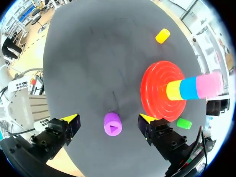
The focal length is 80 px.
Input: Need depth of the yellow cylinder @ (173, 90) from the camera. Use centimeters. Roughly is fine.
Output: 15 centimeters.
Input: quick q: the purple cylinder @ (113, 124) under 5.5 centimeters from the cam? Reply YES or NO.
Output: NO.
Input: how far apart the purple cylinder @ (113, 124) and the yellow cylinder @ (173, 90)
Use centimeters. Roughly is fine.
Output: I'd say 15 centimeters.
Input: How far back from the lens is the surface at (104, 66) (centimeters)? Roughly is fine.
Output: Close to 19 centimeters.
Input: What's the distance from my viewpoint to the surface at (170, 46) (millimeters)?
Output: The depth is 222 millimeters.
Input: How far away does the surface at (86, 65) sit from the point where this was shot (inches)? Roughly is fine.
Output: Maybe 7 inches.
